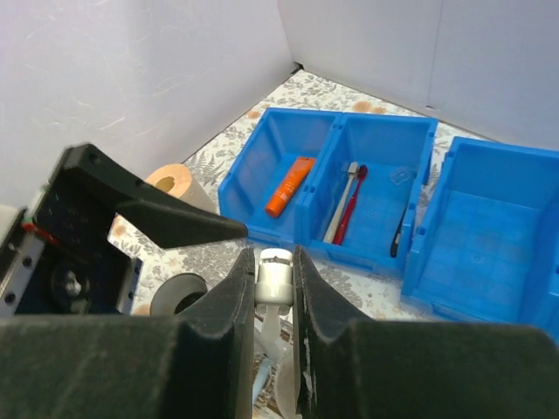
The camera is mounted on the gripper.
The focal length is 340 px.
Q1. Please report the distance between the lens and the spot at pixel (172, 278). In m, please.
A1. 0.453 m

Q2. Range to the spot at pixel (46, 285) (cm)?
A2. 19.1 cm

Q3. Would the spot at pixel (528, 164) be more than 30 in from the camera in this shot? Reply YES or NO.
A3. NO

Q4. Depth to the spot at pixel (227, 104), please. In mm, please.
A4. 873 mm

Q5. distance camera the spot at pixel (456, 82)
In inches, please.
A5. 24.0 in

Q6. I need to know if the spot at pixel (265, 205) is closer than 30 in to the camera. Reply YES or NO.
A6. YES

